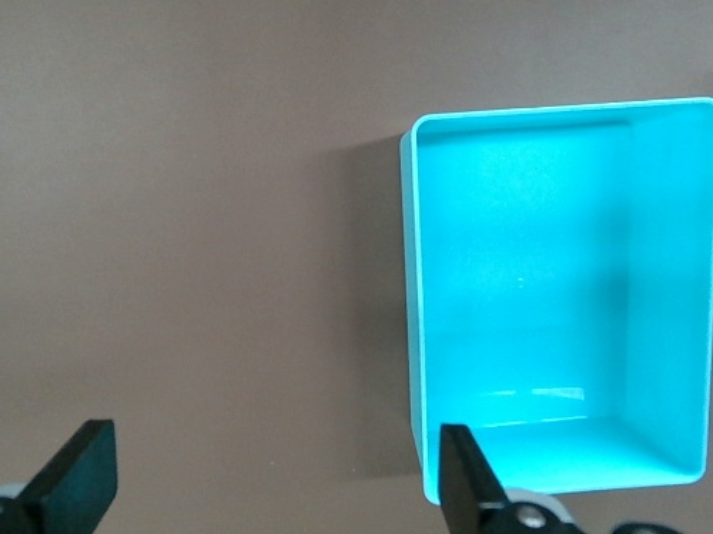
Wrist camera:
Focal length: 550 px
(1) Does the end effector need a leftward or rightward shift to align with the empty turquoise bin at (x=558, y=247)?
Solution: right
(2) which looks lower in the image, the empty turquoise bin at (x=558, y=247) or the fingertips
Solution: the fingertips
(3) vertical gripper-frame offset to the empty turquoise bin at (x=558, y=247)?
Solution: up: 0.006m
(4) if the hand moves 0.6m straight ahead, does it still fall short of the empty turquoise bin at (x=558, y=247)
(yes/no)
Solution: no
